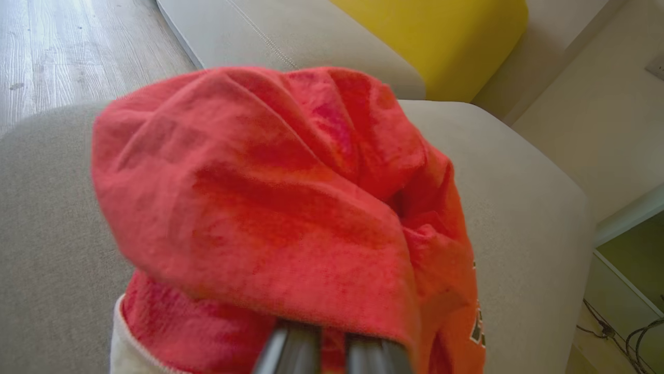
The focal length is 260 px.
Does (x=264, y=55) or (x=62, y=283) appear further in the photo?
(x=264, y=55)

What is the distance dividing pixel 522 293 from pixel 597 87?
98.3cm

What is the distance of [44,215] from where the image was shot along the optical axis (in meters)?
0.182

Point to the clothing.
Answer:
(270, 208)

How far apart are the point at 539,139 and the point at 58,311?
1264 millimetres

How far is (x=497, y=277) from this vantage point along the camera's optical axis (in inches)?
10.18

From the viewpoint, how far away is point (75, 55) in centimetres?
84.1

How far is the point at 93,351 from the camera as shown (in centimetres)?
13.7

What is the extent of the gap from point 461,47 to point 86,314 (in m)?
0.956

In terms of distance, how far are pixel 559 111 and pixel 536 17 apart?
32.7 centimetres

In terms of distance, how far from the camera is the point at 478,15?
72.0cm

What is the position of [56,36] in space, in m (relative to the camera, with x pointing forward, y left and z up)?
(0.881, 1.008, 0.552)

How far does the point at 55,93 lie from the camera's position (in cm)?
70.4

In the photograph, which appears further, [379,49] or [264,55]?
[379,49]

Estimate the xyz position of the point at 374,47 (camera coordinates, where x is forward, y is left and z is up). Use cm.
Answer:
(75.4, -12.8, 41.2)

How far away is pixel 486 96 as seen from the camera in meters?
0.939

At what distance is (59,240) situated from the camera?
0.566 feet

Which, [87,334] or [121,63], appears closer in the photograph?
[87,334]
